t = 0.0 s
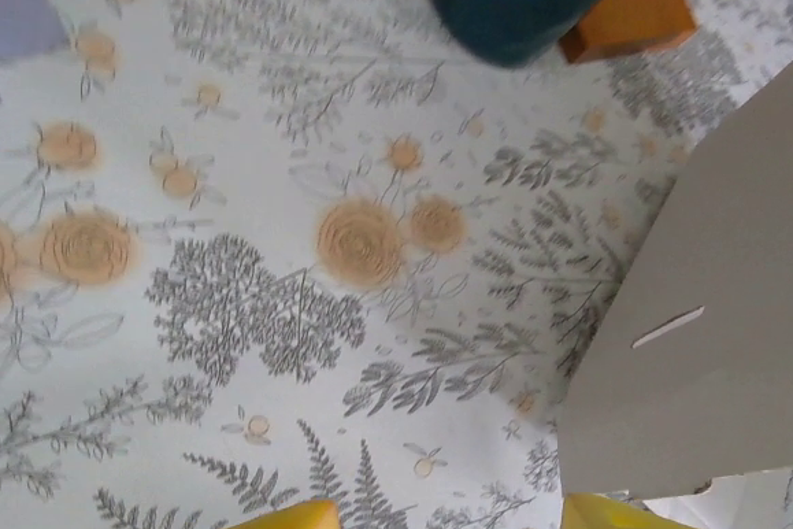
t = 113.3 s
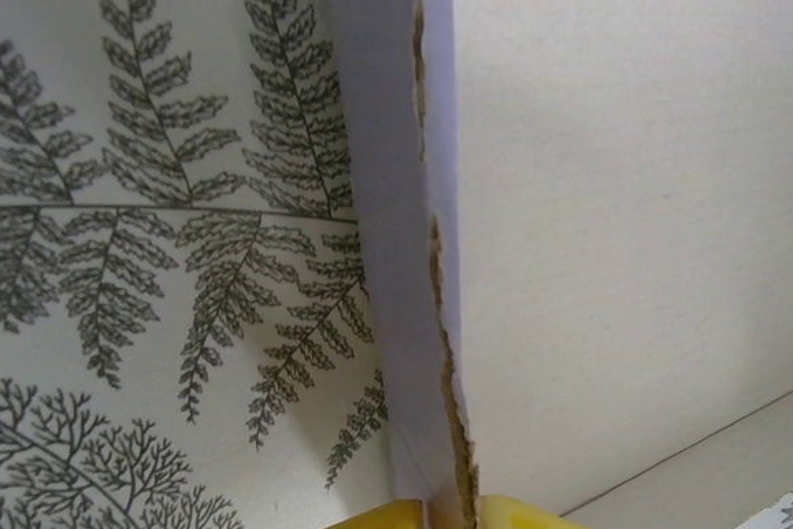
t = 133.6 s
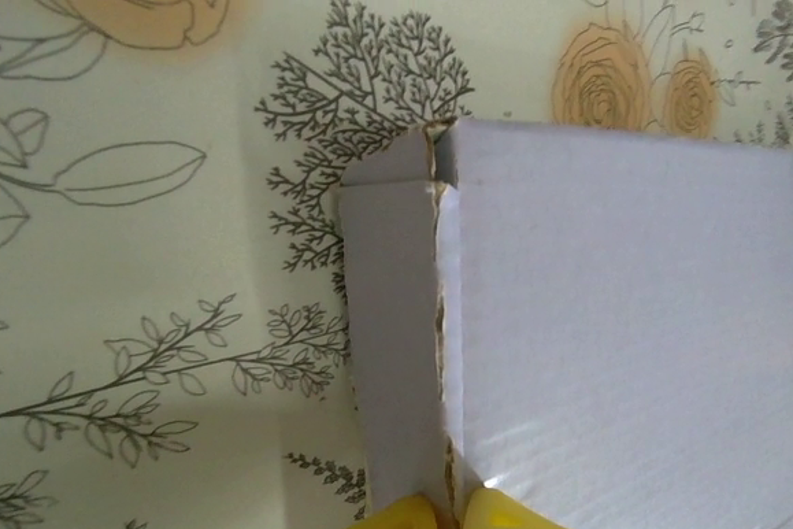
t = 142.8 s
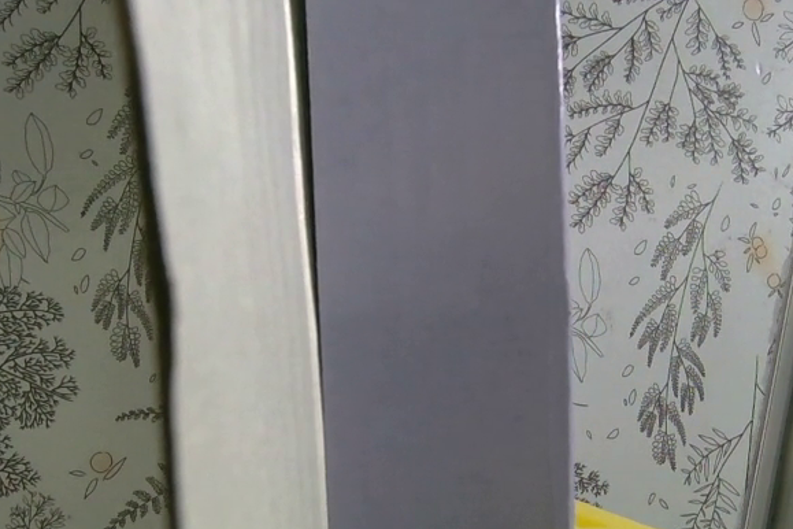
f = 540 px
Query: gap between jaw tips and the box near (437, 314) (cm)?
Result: 5.3 centimetres
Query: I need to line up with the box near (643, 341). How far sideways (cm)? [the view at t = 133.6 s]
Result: 4.2 centimetres to the right
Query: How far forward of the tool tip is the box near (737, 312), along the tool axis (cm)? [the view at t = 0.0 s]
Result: 8.5 centimetres
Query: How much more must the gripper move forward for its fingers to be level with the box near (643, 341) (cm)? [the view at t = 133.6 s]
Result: 3.4 centimetres
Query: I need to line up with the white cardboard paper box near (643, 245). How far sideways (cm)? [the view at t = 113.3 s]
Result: 4.7 centimetres to the right
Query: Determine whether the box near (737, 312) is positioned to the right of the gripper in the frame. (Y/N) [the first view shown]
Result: Y
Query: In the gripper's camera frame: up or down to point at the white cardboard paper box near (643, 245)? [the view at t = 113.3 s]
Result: up
